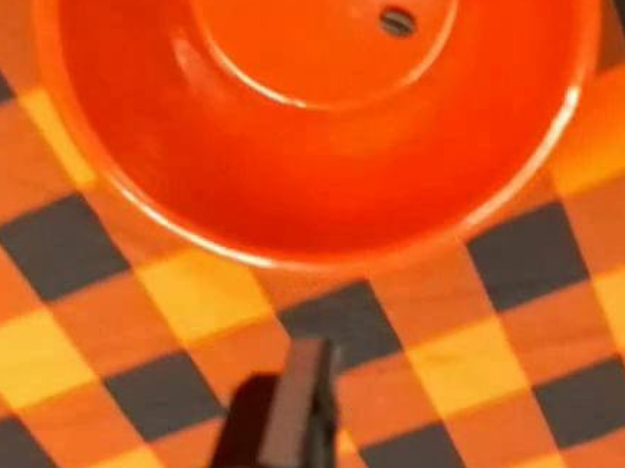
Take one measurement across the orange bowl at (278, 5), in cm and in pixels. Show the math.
True size ≈ 15.3 cm
Edges: (36, 5), (598, 5)
Apparent size = 598 - 36 = 562 px
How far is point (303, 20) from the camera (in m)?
0.34
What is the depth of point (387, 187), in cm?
34.3
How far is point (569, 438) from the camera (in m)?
0.46
